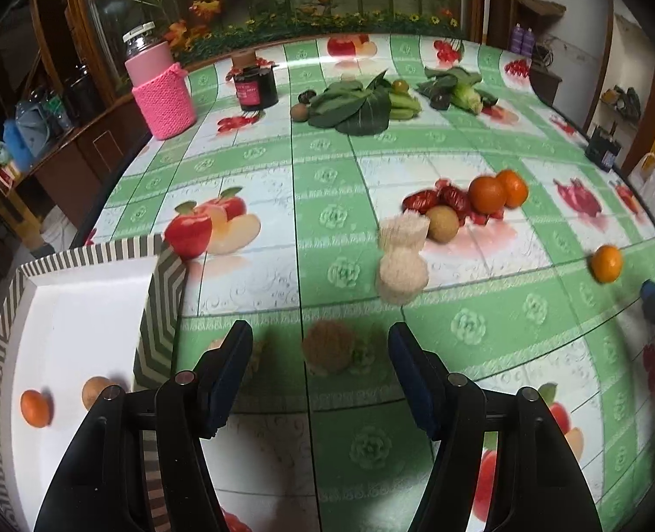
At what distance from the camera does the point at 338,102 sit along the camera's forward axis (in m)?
0.266

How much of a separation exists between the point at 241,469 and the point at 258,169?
0.240 metres

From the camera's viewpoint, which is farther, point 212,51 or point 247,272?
point 212,51

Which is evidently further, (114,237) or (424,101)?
(424,101)

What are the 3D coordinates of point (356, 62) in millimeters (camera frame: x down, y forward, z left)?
(-372, 384, -57)

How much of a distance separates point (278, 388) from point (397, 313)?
7.9cm

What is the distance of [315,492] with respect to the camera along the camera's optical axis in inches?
3.77

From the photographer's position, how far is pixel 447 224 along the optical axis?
161mm

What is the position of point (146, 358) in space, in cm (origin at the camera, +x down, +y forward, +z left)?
(4.8, 10.7, 9.2)

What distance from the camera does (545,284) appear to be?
5.85 inches

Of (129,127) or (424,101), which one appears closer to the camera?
(424,101)

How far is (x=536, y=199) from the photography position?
0.641 ft

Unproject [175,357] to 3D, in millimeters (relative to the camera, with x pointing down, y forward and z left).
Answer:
(58, 141, 95)

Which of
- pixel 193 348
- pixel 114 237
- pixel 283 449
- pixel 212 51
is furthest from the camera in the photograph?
pixel 212 51

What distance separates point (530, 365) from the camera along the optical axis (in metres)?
0.120

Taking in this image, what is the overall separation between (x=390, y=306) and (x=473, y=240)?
0.084 meters

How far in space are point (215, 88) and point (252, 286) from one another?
0.448 metres

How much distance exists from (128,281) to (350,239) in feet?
0.568

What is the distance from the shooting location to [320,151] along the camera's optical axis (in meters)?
0.245

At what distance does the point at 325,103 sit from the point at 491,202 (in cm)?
21.6

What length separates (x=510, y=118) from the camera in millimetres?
299

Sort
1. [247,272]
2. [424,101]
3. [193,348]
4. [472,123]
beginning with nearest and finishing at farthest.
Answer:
[193,348] → [247,272] → [472,123] → [424,101]

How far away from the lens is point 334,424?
11.7cm
